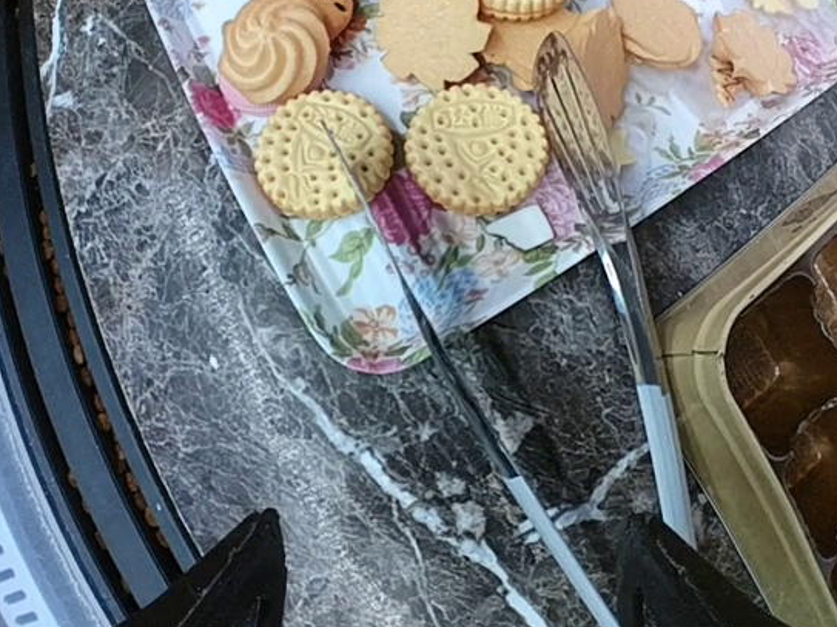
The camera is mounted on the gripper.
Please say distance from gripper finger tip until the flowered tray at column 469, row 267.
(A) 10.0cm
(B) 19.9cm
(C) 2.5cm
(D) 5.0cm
(A) 10.0cm
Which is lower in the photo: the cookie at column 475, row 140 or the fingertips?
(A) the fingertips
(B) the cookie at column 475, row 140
(A) the fingertips
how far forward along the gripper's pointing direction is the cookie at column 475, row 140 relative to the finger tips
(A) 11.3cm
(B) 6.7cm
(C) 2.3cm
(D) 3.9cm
(A) 11.3cm
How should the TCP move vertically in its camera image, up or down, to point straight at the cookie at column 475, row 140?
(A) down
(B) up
(B) up
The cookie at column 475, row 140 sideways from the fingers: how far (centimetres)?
right: 0.8cm
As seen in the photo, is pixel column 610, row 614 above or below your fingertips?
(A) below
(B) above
(A) below
